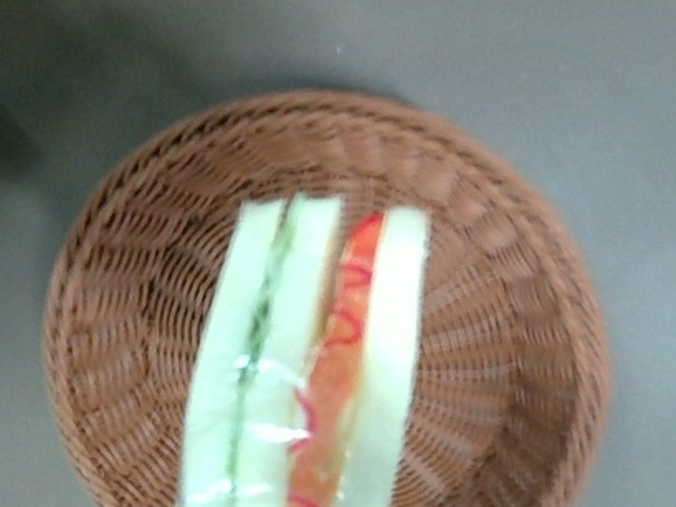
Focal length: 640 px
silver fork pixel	silver fork not found
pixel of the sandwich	(304,423)
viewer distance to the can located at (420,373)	no can in view
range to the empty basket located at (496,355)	13.8 inches
